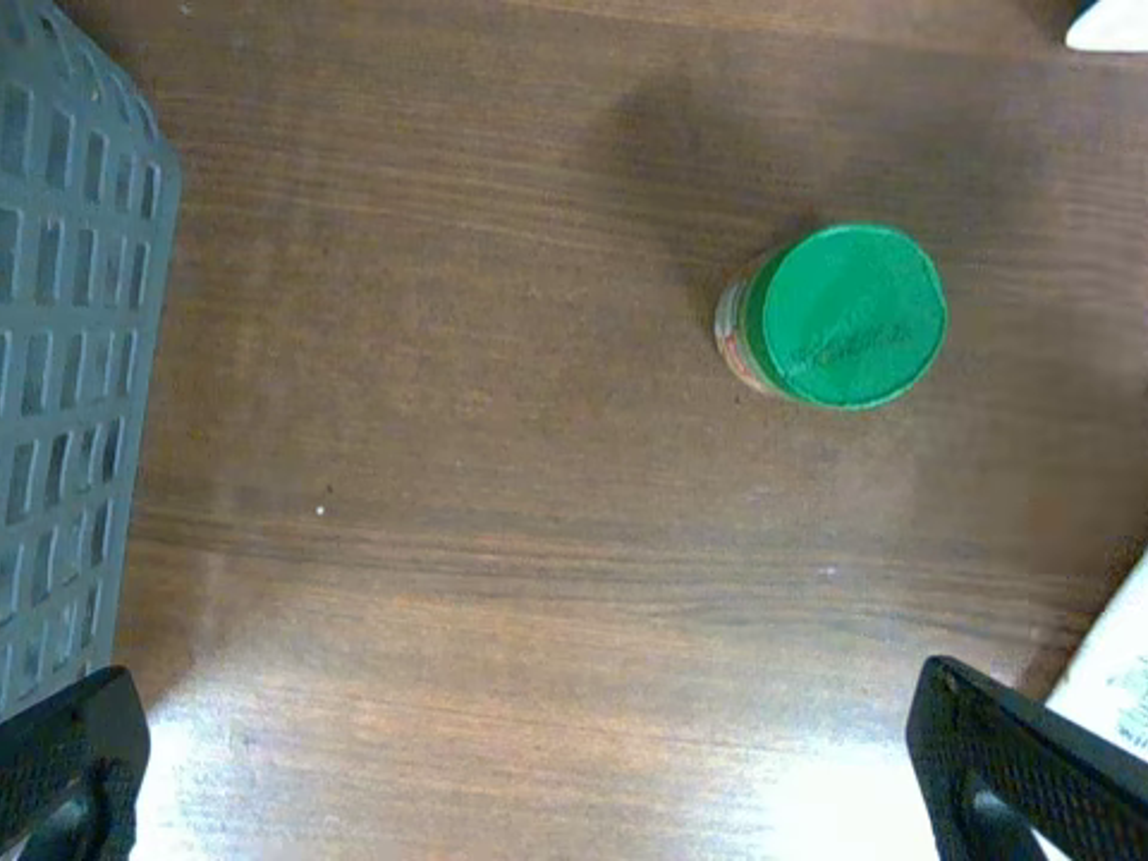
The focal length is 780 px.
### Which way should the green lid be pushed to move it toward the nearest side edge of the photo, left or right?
Right.

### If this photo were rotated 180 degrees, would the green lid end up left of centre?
Yes.

